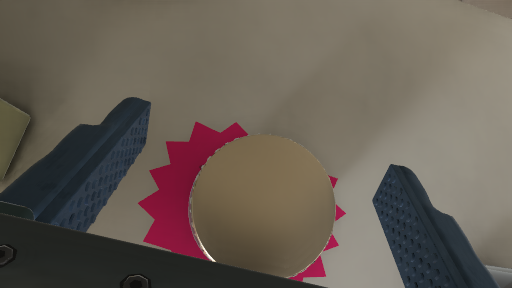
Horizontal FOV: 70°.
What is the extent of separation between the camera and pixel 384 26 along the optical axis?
0.316 metres

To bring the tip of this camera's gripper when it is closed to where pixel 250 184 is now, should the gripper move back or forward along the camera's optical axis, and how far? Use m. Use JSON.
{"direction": "forward", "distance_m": 0.020}

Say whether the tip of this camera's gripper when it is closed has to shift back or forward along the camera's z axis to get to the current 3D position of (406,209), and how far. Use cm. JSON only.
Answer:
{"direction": "back", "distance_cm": 2.3}

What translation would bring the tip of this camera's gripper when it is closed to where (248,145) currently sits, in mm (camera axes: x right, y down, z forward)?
(-8, -3, 23)

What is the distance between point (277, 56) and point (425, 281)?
0.727ft

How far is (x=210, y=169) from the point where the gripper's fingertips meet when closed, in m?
0.033

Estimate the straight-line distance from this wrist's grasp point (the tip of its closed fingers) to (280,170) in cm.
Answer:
2.5

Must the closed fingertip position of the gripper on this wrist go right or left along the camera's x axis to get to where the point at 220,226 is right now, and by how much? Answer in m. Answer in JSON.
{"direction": "left", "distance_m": 0.021}

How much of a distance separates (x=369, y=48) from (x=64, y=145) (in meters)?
0.267

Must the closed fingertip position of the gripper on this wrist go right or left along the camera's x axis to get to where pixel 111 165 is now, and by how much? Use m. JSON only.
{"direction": "left", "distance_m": 0.049}

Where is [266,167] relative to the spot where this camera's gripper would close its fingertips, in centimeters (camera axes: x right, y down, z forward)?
(0.0, 0.7, 2.2)

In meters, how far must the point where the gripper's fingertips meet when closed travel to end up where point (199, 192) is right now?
0.039

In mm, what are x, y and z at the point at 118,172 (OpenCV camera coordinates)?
(-45, 9, 120)

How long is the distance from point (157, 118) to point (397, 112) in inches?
7.53

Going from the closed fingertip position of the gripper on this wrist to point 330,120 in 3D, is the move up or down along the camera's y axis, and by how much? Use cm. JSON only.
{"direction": "up", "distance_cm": 2.3}

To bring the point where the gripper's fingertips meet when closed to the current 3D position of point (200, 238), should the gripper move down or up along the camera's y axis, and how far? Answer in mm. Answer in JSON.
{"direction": "down", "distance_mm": 38}

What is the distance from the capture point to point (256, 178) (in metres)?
0.173

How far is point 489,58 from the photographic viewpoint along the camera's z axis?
32.3 cm

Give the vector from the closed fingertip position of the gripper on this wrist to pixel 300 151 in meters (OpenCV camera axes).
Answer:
(0.017, 0.000, 0.026)

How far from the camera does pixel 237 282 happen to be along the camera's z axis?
62mm
